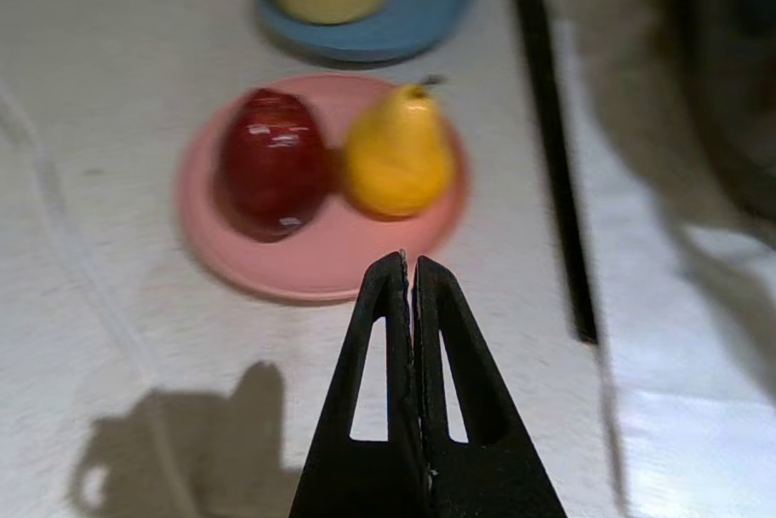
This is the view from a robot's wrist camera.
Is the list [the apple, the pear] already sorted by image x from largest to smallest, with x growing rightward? No
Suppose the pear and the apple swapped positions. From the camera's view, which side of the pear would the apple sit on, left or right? Right
